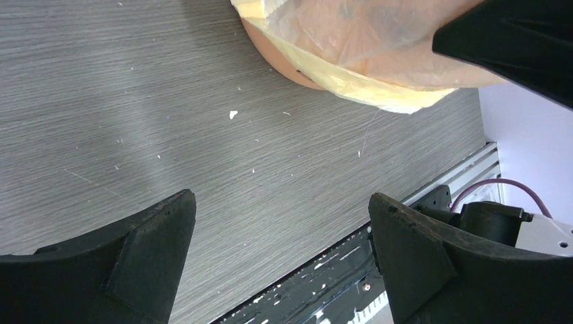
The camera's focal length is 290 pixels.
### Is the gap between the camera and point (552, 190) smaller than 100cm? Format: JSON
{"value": true}

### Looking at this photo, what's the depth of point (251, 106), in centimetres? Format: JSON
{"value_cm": 30.9}

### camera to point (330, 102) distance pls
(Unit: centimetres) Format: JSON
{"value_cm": 36.8}

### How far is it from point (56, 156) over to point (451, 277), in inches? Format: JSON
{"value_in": 10.5}

